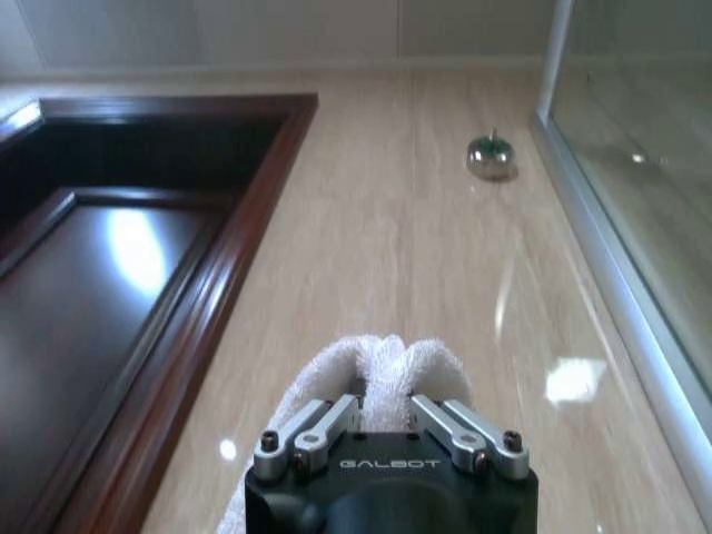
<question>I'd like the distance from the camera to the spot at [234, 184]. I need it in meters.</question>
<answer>0.940 m</answer>
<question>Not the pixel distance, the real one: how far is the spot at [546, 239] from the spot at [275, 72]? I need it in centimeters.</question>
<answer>90.2 cm</answer>
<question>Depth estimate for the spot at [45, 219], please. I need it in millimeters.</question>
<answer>881 mm</answer>
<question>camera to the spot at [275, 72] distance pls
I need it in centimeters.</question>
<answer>112.7 cm</answer>
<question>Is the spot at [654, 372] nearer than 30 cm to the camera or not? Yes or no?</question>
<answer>no</answer>
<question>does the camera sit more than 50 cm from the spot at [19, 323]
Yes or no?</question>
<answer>yes</answer>
